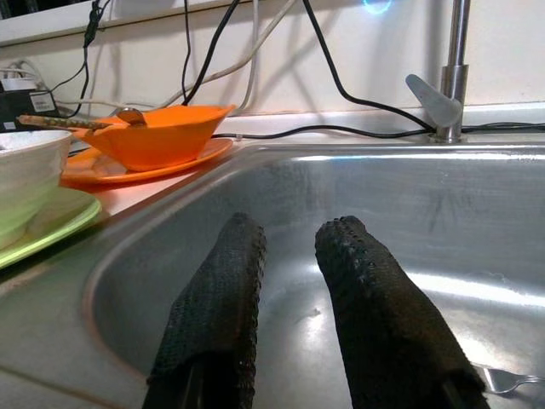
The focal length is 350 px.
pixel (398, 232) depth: 41.8 cm.
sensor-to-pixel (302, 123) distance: 52.2 cm.
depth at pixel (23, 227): 22.9 cm.
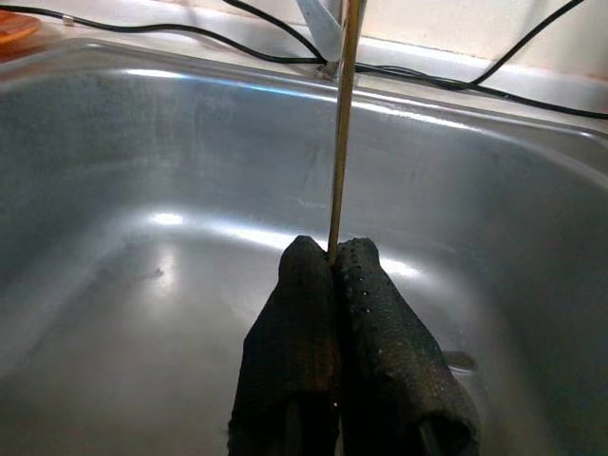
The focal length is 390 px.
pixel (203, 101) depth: 35.5 cm.
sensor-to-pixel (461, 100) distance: 39.2 cm.
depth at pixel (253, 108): 35.6 cm.
